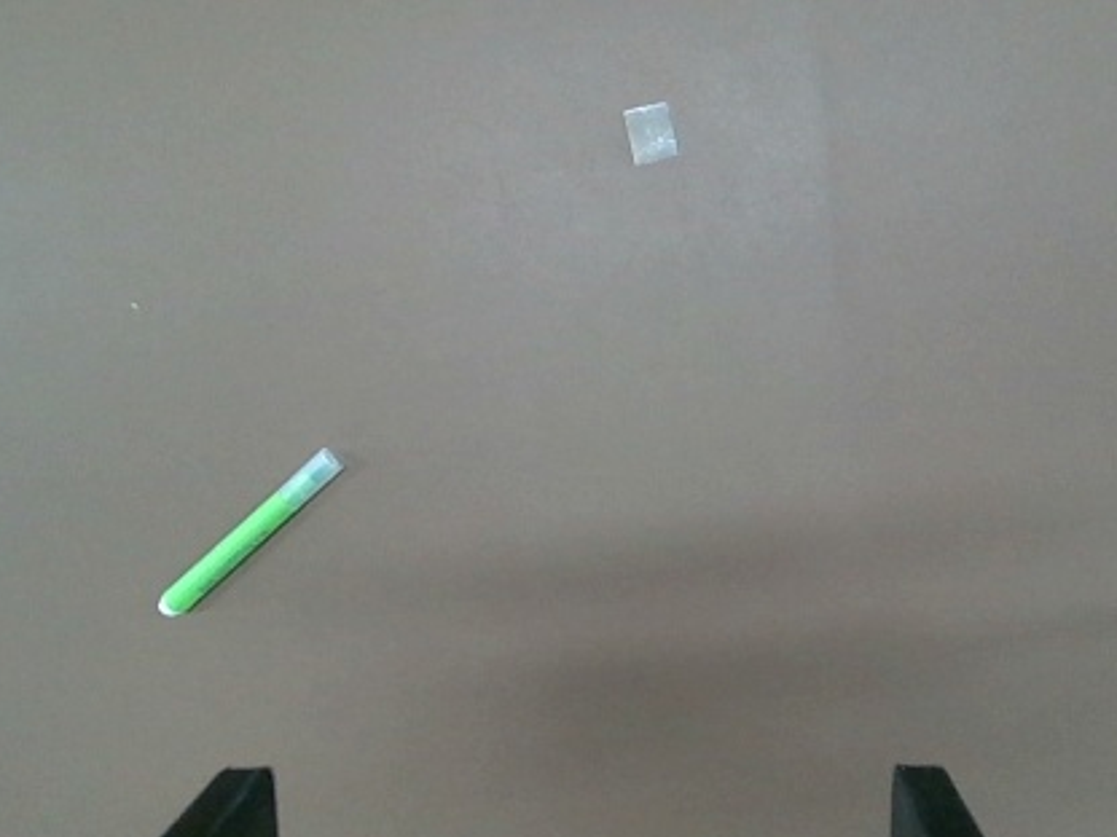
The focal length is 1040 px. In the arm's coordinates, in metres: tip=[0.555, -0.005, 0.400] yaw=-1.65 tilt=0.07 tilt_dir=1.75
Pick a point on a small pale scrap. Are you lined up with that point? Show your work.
Small pale scrap: at (653, 140)
Going straight down, the gripper lands at: (682, 429)
Error right in the picture ≈ -0.012 m
Error up in the picture ≈ 0.157 m
Picture right, in the arm's axes = (cos(yaw), sin(yaw)) = (cos(-1.65), sin(-1.65)) = (-0.079, -0.997)
Picture up, in the arm's axes = (-sin(yaw), cos(yaw)) = (0.997, -0.079)
Move = error right × picture right + error up × picture up = -0.012 × (-0.079, -0.997) + 0.157 × (0.997, -0.079) = (0.157, 0.000) m
Target = tip + move = (0.555, -0.005) + (0.157, 0.000) = (0.712, -0.005) m
Distance to move = √(0.157² + 0.000²) = 0.157 m
Lined up (within 0.02 m)? 0.157 ≥ 0.02, so no
